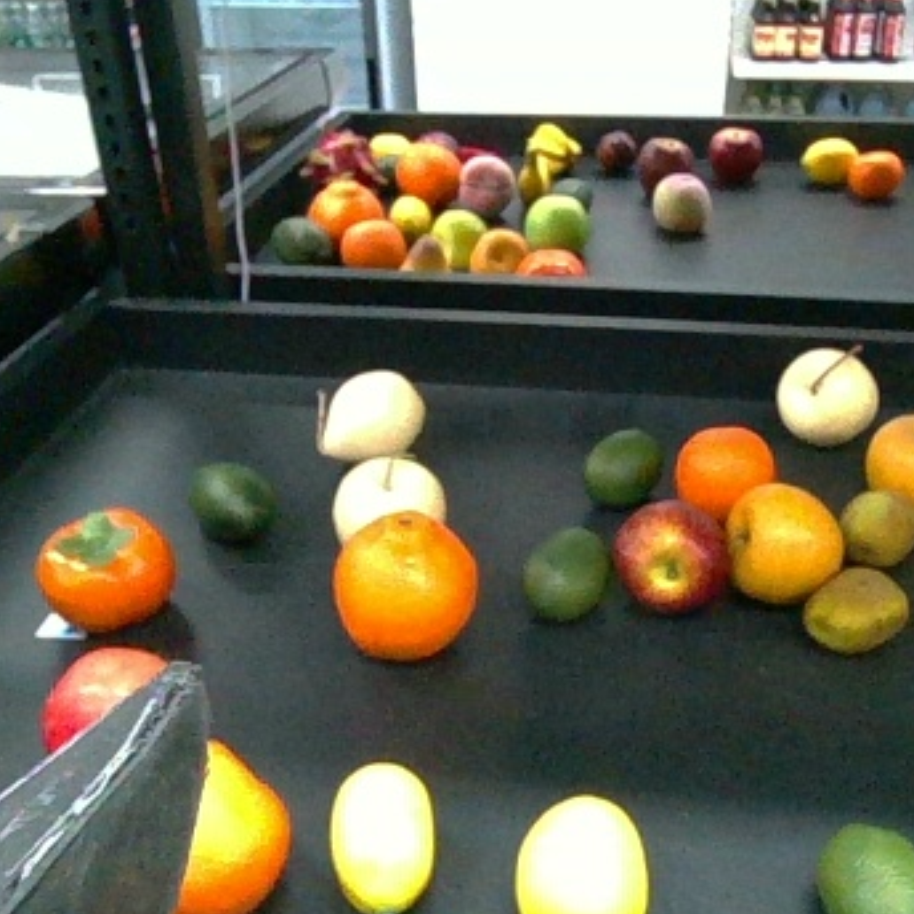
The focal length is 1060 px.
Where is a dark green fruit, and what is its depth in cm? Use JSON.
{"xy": [878, 896], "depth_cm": 51.7}
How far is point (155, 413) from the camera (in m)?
1.02
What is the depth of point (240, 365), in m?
1.09
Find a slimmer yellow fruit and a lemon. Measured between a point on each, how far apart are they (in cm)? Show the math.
Slimmer yellow fruit: pixel (383, 840), depth ≈ 54.1 cm
Lemon: pixel (580, 880), depth ≈ 51.1 cm
Gap across the image ≈ 10.0 cm
Depth gap = 54.1 − 51.1 = 3.0 cm
Distance = √(gap across the image² + depth gap²) = √(10.0² + 3.0²) = 10.4 cm
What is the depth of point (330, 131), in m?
1.86
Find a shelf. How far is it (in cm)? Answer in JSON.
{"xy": [731, 734], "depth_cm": 66.4}
